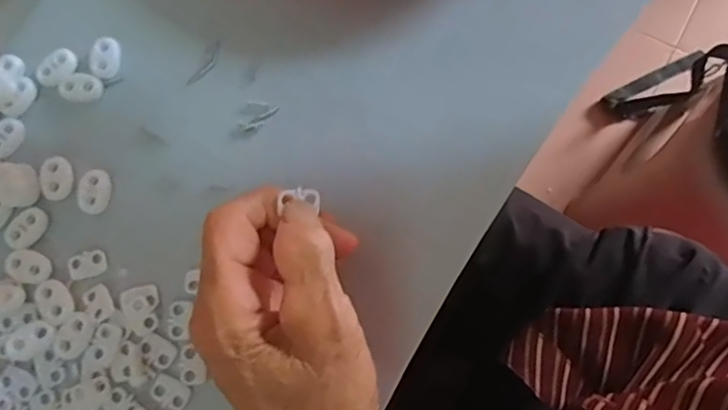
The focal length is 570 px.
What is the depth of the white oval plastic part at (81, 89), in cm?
29.6
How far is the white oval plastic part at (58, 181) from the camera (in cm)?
28.6
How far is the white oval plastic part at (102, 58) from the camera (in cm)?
29.9
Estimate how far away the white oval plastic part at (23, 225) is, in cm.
27.9
